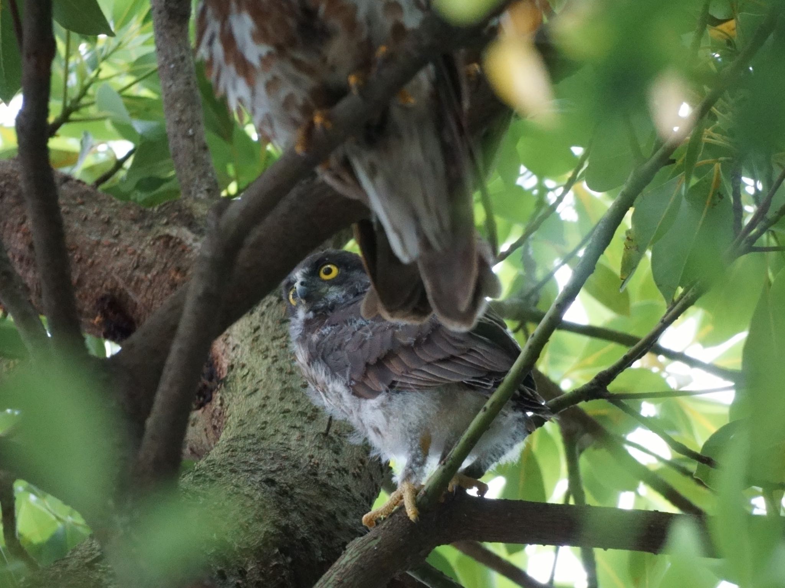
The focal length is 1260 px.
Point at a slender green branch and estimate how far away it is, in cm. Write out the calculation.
Pixel: (587, 268)
Edge pixels: (422, 504), (775, 5)
Size in pixels = √((775 - 422)² + (504 - 5)²) = 611 px
Actual size ≈ 42.0 cm
Depth = focal length × actual size / size in pixels = 1260 × 42.0 / 611 = 86.6 cm
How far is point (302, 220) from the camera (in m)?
0.90
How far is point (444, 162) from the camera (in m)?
1.03
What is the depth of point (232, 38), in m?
1.03
